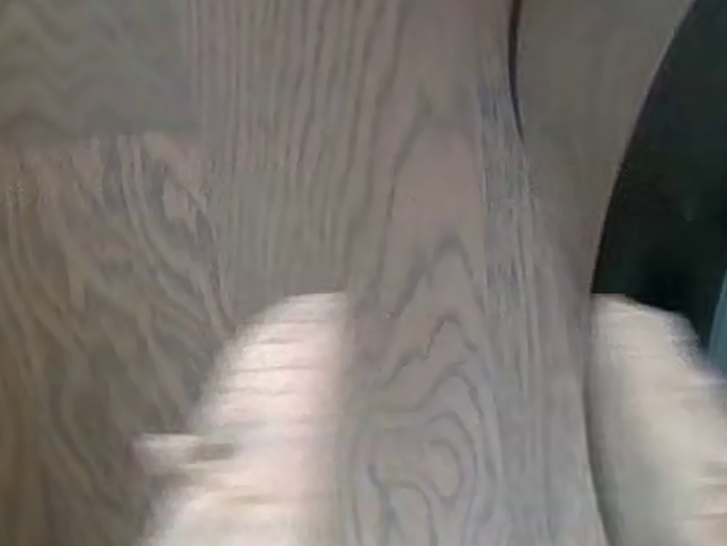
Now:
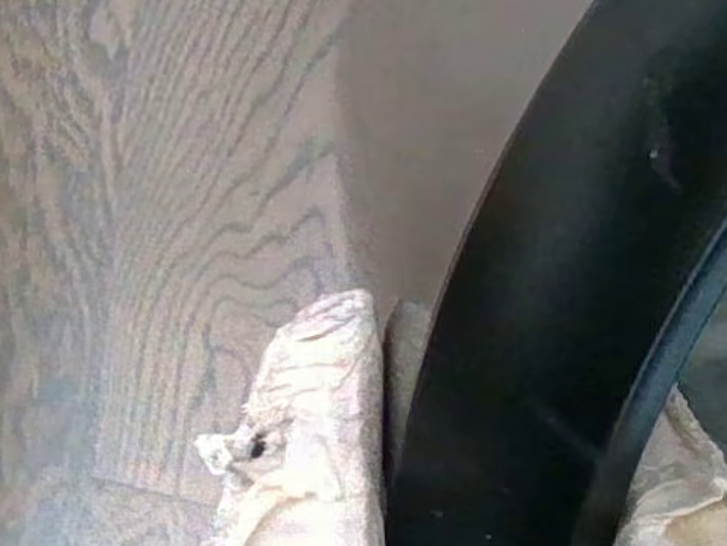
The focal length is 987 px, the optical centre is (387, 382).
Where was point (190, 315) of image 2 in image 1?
[350, 457]
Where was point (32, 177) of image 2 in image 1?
[152, 370]
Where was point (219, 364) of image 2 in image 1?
[397, 499]
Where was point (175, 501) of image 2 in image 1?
out of view
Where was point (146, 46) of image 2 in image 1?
[224, 207]
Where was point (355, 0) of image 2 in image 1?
[420, 87]
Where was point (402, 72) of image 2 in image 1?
[493, 142]
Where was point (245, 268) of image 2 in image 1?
[392, 394]
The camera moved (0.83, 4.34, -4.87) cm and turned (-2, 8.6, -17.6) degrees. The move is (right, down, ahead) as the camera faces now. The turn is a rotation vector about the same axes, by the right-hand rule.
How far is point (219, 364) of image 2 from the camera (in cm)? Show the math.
Same point in image 1: (397, 499)
Lens distortion: small
Without the rotation = (397, 499) rotated by (2, -8.6, 17.6) degrees = (219, 441)
Disparity in y = 441 − 364 = 77 px
Pixels from centre = 441 − 382 = 59 px
Depth = (focal length × move down − pixels from centre × move ahead) / disparity = (987 × 4.34 − 59 × (-4.87)) / 77 = (4283.58 − (-287.33)) / 77 = 4570.91 / 77 = 59.4 cm
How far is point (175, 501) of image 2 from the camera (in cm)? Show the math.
Same point in image 1: out of view, so can't triangulate
Depth by eye ≈ 64.7 cm
